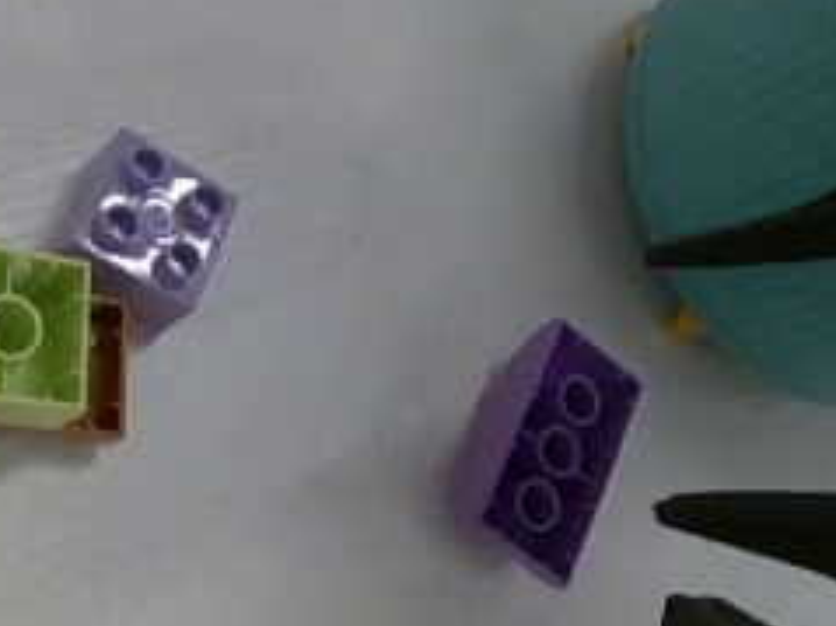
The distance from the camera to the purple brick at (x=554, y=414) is 13 in.
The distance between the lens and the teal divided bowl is 13 in.
